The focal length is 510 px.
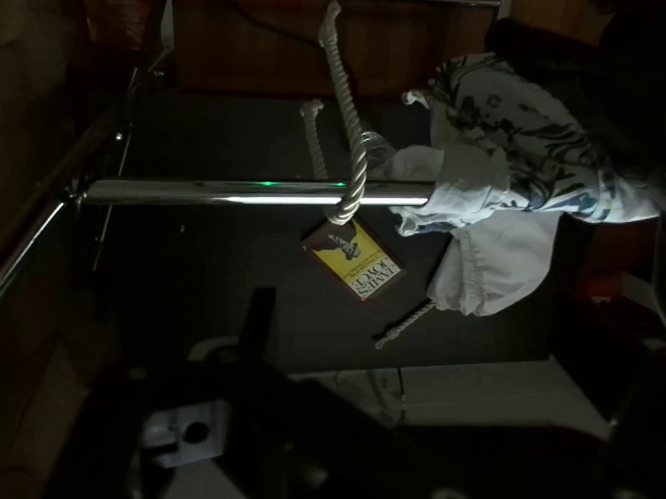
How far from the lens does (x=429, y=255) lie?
96.3 centimetres

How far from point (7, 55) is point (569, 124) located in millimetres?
760

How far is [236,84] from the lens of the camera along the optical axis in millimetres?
1176

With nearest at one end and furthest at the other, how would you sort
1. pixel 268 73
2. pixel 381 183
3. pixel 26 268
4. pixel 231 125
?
pixel 26 268
pixel 381 183
pixel 231 125
pixel 268 73

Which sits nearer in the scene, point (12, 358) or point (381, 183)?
point (381, 183)

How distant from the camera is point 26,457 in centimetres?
81.5

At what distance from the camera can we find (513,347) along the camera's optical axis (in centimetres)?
113.0

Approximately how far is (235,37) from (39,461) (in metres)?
0.925

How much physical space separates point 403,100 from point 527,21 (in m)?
0.638

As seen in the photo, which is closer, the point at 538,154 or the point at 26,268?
the point at 26,268

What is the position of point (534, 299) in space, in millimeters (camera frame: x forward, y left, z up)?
(1065, -416, -103)

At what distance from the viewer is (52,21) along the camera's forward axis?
0.916 metres

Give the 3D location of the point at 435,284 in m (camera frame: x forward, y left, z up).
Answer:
(0.983, -0.196, -0.067)

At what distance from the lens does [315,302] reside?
3.193ft

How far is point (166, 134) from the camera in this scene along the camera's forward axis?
29.86 inches

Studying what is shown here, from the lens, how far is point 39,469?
2.817 ft

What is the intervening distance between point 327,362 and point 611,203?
2.320 feet
